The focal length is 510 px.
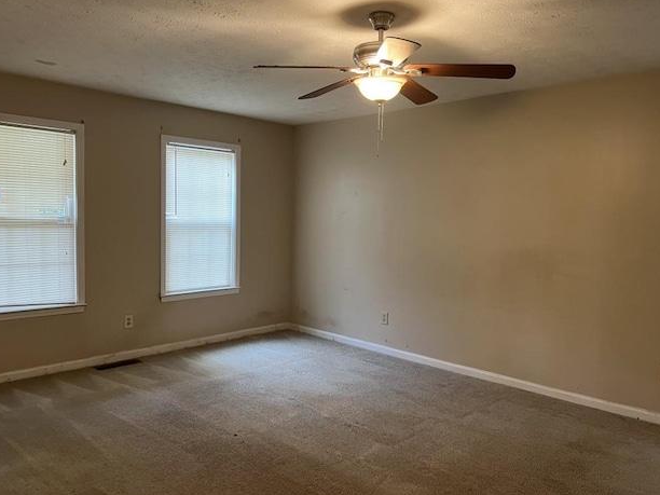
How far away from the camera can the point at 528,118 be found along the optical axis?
3.91 m

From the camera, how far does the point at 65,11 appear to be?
253cm

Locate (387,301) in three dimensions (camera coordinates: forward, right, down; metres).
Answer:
(4.93, 0.55, 0.52)

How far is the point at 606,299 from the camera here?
3.57 metres

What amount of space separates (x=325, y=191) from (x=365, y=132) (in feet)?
2.60

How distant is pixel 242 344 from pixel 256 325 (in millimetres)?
475

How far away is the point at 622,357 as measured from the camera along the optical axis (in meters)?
3.52

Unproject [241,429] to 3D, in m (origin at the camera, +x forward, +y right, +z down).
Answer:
(3.15, -0.54, 1.11)

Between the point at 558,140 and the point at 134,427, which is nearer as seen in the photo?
the point at 134,427

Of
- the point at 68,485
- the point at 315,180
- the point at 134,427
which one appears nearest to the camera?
the point at 68,485

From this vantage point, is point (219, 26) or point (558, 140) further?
point (558, 140)

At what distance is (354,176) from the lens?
517 centimetres

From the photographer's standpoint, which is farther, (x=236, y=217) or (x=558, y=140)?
(x=236, y=217)

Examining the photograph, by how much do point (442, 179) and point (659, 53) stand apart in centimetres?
183

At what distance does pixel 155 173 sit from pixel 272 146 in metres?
1.38

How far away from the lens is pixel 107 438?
9.87 feet

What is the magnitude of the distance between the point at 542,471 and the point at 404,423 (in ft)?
2.87

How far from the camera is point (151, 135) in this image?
4615 millimetres

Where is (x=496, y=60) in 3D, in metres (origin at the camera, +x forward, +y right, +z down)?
(3.20, 1.04, -1.17)

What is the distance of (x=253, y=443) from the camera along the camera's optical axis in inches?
117

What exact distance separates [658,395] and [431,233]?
2046 mm

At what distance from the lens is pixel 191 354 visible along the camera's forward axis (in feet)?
15.7

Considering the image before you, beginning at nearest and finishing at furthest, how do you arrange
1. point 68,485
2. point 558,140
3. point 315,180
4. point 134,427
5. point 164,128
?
point 68,485 → point 134,427 → point 558,140 → point 164,128 → point 315,180
